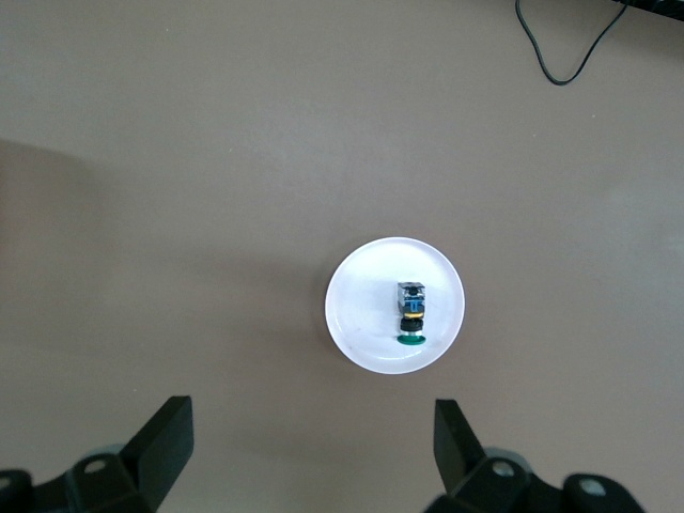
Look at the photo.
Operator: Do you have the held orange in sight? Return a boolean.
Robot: False
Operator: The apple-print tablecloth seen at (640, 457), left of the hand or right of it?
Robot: I'd need a view that shows the apple-print tablecloth, and this one doesn't.
